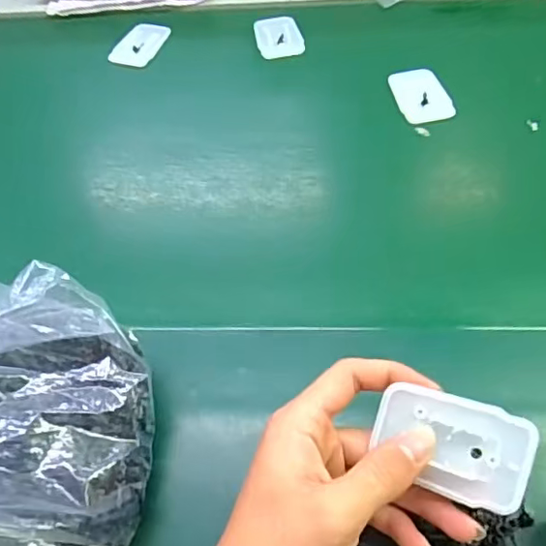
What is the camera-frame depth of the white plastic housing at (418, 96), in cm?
49.2
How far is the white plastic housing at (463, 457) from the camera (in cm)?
25.5
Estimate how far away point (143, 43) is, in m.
0.56
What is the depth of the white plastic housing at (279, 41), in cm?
55.8
